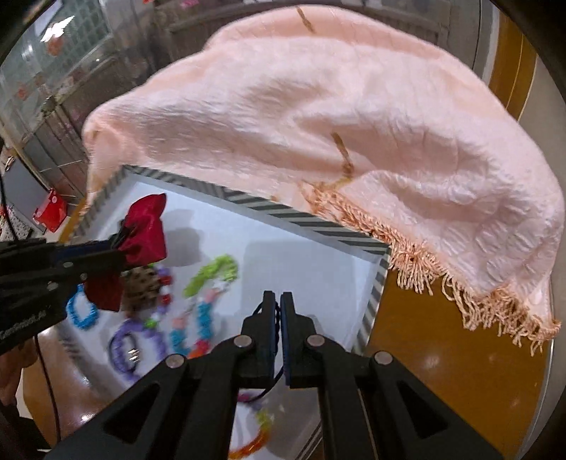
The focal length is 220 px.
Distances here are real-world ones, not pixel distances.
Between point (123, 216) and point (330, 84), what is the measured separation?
291 mm

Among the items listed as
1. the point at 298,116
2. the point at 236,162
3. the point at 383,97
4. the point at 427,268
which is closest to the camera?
the point at 383,97

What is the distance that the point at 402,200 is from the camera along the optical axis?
17.8 cm

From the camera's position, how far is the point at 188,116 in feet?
0.595

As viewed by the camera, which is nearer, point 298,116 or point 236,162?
point 298,116

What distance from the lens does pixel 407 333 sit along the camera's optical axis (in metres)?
0.147

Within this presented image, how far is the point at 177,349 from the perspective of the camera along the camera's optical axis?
153 millimetres

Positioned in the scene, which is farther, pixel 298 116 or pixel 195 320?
pixel 298 116

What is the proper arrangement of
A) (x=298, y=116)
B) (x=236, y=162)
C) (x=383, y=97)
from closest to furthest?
(x=383, y=97), (x=298, y=116), (x=236, y=162)

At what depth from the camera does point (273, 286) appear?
0.175 meters

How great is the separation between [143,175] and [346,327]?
28.6 cm

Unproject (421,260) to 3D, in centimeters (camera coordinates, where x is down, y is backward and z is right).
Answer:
(1.8, -17.0, 14.0)

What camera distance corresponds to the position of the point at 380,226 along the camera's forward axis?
18.6 centimetres

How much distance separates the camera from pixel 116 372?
0.144 meters

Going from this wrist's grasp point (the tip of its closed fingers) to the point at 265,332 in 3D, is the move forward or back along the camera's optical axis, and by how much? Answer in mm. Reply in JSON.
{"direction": "back", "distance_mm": 42}

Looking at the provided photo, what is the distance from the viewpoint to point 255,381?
6.5 cm

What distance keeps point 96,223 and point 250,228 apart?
219mm

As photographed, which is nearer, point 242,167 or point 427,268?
point 427,268

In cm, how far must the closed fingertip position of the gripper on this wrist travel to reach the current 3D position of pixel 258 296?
4.6

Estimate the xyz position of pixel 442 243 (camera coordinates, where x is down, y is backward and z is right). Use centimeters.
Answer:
(0.2, -16.5, 16.6)

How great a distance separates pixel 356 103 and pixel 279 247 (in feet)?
0.486

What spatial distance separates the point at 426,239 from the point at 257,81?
224 millimetres

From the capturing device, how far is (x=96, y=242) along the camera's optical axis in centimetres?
12.8

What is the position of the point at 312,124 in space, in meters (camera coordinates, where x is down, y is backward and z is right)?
(-0.115, -0.188, 0.038)

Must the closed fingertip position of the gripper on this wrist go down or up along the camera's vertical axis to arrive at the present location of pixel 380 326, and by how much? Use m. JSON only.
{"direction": "down", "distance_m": 0.034}

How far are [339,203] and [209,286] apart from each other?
14.1 centimetres

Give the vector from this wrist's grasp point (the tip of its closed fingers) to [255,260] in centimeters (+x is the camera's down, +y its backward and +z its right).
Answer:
(-2.0, -5.8, -1.7)
